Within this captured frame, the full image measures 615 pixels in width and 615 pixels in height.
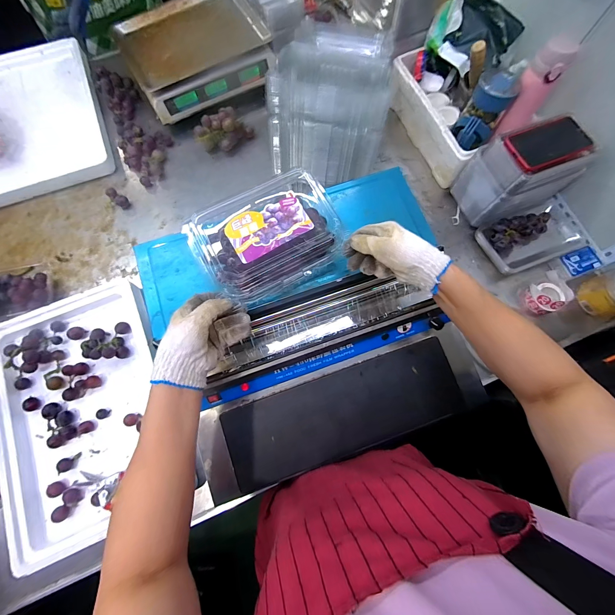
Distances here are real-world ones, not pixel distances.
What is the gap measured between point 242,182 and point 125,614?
0.77 m

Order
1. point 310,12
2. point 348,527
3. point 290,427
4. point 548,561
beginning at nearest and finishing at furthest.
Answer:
point 548,561 < point 348,527 < point 290,427 < point 310,12

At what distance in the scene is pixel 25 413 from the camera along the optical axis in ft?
1.86

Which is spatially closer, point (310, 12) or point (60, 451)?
point (60, 451)

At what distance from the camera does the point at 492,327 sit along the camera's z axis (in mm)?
339

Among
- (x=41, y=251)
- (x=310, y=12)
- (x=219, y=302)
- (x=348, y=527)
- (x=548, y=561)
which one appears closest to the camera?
(x=548, y=561)

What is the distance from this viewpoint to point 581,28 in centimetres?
54.2

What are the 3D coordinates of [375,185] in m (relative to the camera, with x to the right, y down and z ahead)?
(0.122, -0.220, 0.517)

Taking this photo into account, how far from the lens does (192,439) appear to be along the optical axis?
332mm

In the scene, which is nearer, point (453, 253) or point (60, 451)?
point (60, 451)

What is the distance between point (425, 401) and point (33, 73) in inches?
51.07

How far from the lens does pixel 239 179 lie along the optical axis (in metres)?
0.74

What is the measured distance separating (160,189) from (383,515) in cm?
80.5

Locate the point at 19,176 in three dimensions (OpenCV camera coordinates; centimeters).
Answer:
(-74.2, -33.7, 73.7)

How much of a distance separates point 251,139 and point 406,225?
1.712ft

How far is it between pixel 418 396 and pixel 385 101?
0.49 m

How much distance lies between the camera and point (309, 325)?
17.85 inches

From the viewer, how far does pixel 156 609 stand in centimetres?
25.8

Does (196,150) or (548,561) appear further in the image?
(196,150)

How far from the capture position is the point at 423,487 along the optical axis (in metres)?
0.28

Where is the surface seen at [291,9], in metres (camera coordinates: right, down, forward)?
(-0.043, -0.775, 0.744)

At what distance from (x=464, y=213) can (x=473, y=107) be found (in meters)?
0.22

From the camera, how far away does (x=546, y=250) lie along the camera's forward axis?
664mm
